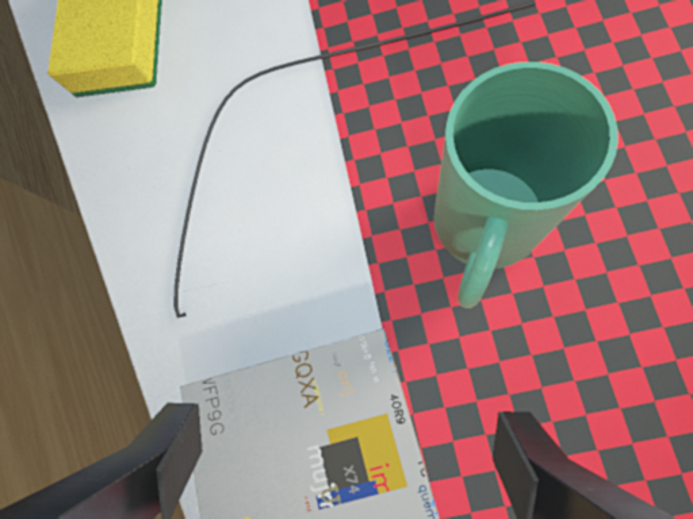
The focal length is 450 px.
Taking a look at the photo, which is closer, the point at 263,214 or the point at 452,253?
the point at 452,253

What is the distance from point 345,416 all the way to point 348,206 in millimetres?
140

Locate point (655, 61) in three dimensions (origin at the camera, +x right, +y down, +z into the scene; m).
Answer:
(0.211, -0.135, 0.309)

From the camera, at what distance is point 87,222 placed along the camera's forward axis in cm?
34.2

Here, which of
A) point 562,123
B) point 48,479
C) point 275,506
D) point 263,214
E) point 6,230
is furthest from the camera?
point 6,230

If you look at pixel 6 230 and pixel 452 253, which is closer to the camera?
pixel 452 253

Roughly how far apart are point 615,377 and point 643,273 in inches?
2.61

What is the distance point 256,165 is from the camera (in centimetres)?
33.4

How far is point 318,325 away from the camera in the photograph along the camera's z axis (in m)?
0.299

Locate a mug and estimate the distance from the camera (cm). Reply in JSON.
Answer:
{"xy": [517, 158], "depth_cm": 27.9}

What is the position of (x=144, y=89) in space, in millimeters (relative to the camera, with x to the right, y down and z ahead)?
(-162, -136, 365)

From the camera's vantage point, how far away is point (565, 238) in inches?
11.37

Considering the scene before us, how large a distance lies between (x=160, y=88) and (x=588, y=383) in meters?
0.371

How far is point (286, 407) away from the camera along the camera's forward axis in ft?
0.855

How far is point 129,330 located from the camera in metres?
0.316

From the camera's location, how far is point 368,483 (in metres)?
0.245

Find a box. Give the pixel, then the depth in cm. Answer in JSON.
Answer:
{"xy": [310, 438], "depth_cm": 25.5}

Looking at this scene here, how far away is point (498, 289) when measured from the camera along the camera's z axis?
0.940ft

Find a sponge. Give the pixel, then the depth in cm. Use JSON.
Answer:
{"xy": [106, 46], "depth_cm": 34.0}

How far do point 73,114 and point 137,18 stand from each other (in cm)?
9.4
